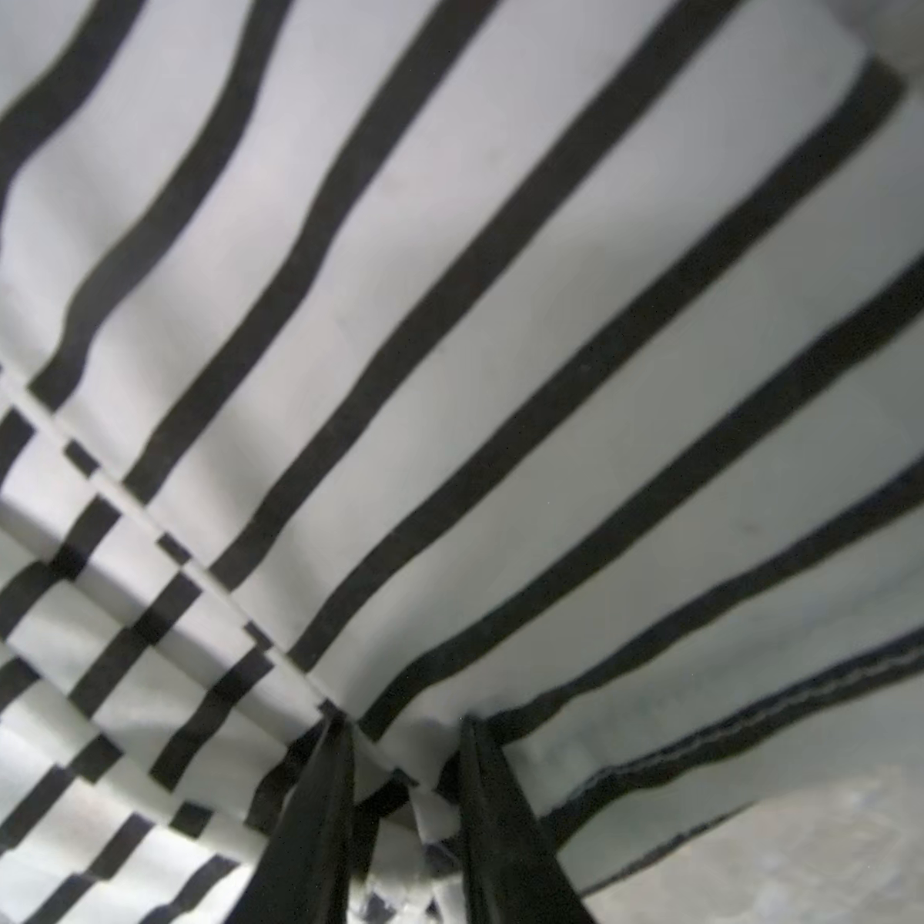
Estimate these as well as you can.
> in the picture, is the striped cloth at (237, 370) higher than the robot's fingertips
yes
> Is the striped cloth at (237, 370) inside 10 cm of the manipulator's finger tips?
yes
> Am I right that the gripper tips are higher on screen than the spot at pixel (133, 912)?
yes
